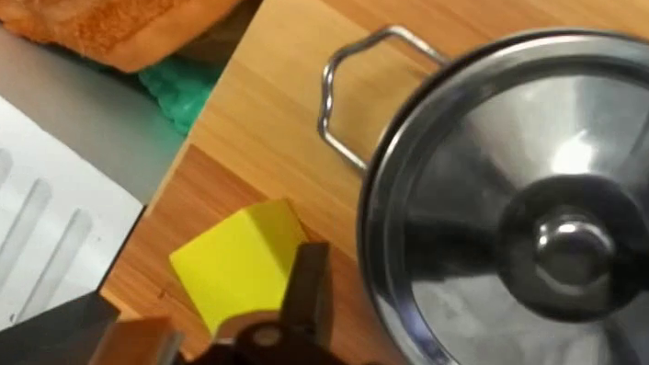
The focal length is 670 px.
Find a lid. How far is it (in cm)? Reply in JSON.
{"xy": [518, 142], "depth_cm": 17.0}
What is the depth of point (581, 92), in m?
0.17
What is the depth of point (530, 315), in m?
0.18
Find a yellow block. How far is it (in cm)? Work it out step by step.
Location: (242, 256)
Edge pixels: (190, 299), (304, 233)
Apparent span = sqrt((304 - 190)^2 + (299 - 233)^2) = 132 px
Physical span ≈ 3.8 cm
Depth = focal length * physical span / apparent span = 670 * 3.8 / 132 = 19.3 cm
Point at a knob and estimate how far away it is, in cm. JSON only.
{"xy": [574, 251], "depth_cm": 17.1}
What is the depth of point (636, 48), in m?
0.16
